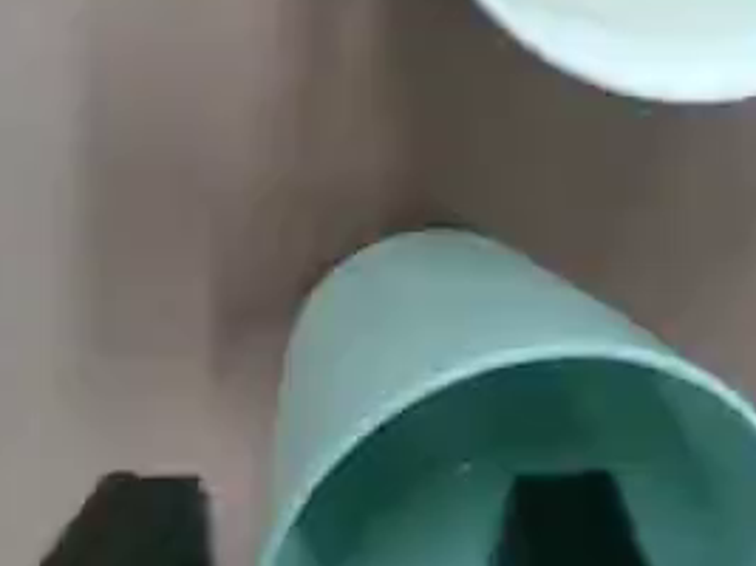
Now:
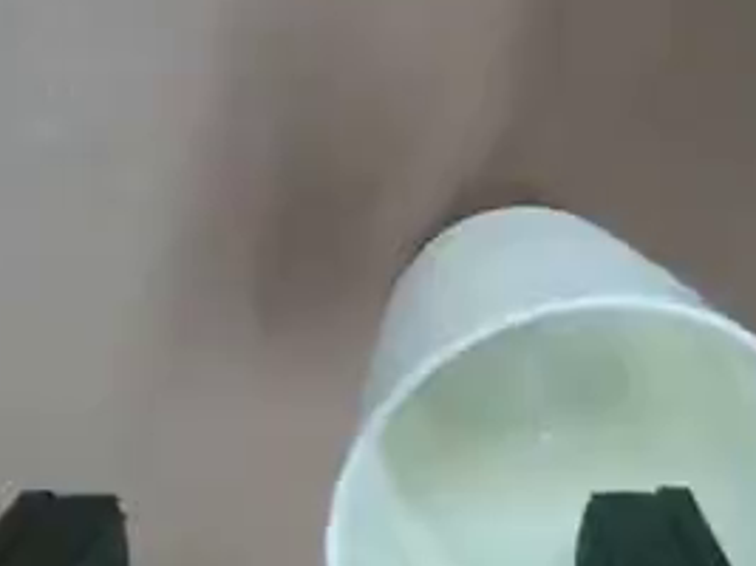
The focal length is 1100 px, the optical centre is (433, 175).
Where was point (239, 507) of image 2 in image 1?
[214, 80]
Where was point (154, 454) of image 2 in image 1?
[101, 17]
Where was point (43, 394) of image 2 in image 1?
out of view
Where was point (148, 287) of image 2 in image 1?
out of view
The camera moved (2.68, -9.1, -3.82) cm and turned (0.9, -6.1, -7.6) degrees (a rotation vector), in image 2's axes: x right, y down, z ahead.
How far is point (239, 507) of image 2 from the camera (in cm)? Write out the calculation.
In image 1: (214, 80)
Lens distortion: small
With the camera's turn undone = (214, 80) rotated by (-0.9, 6.1, 7.6) degrees = (347, 79)
Parallax in y = 79 - 507 = -428 px
Pixels from centre = 79 - 175 = -96 px
Depth = (focal length * move down - pixels from centre * move ahead) / parallax = (1100 * (-9.1) - (-96) * (-3.82)) / (-428) = (-10010 - 366.72) / (-428) = -10376.72 / (-428) = 24.2 cm
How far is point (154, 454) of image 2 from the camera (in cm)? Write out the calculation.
In image 1: (101, 17)
Lens distortion: small
With the camera's turn undone = (101, 17) rotated by (-0.9, 6.1, 7.6) degrees = (247, 5)
Parallax in y = 5 - 454 = -449 px
Pixels from centre = 5 - 175 = -170 px
Depth = (focal length * move down - pixels from centre * move ahead) / parallax = (1100 * (-9.1) - (-170) * (-3.82)) / (-449) = (-10010 - 649.4) / (-449) = -10659.4 / (-449) = 23.7 cm
